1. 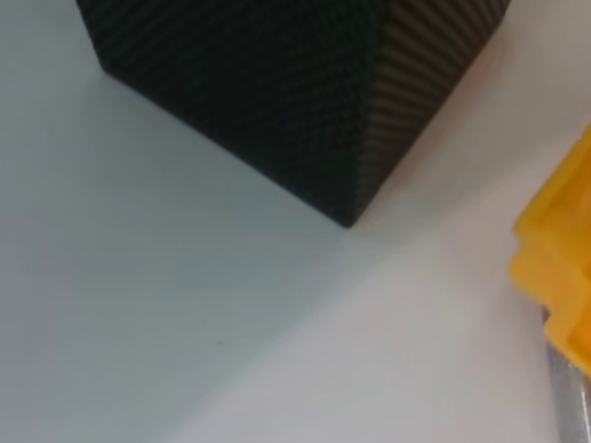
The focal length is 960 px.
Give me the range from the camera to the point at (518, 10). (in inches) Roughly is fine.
9in
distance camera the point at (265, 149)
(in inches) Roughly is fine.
8in
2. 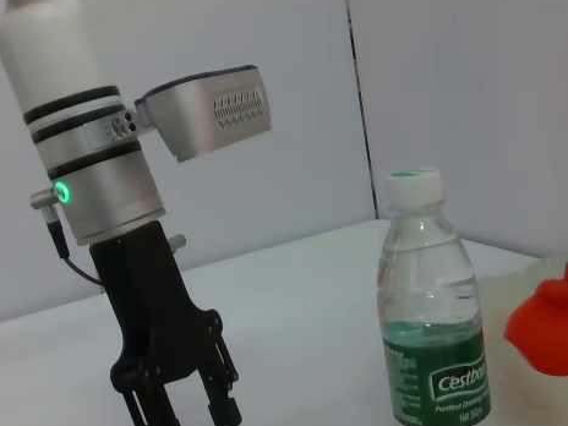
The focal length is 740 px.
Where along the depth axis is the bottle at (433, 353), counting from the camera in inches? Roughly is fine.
16in
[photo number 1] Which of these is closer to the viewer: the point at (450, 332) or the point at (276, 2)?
the point at (276, 2)
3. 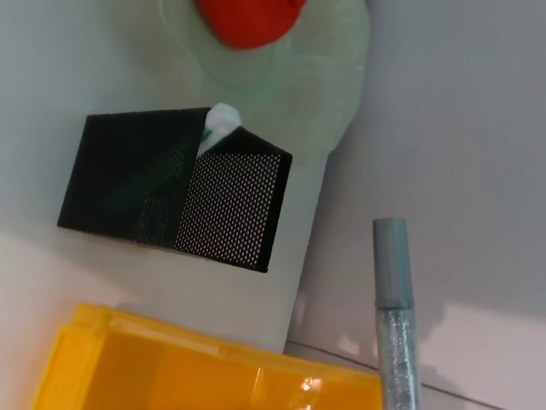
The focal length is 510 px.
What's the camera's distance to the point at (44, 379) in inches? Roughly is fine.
11in
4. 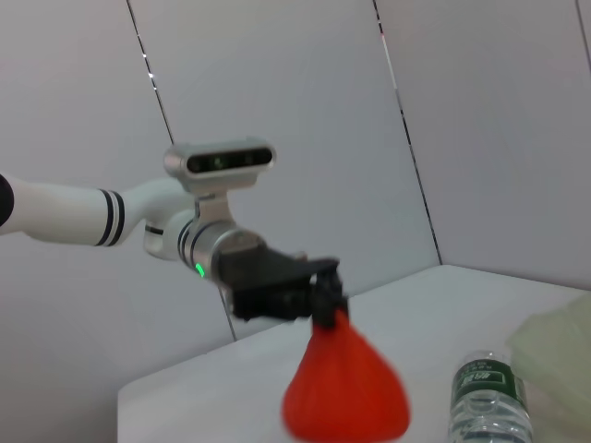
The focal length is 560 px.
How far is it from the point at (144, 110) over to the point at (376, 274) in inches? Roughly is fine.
19in
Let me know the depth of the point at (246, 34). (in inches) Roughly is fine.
36in
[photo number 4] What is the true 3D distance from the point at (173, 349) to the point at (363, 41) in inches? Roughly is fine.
24in
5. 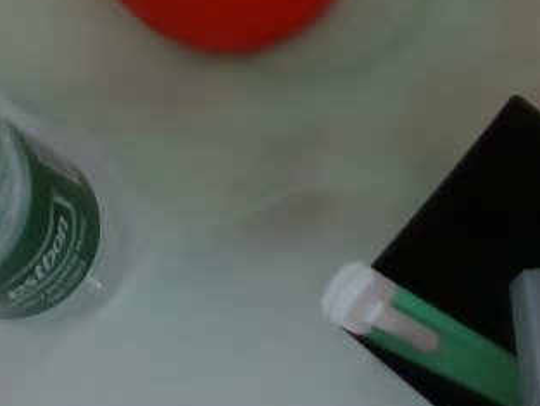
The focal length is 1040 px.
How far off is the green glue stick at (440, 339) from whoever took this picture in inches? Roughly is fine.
10in
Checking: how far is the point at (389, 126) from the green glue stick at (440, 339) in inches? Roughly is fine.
5in
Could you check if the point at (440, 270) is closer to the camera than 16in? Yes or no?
yes
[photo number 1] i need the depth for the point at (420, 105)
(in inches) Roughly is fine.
8in
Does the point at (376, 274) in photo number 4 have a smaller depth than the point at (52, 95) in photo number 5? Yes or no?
no
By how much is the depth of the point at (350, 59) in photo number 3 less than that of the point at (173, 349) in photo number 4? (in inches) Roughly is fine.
18in
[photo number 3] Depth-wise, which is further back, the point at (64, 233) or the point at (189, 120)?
the point at (64, 233)
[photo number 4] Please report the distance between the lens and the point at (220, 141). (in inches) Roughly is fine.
36in
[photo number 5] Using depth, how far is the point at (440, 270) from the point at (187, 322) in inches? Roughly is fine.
4in
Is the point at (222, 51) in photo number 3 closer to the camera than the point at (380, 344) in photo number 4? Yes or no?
yes
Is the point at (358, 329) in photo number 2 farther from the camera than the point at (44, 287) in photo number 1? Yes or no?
yes
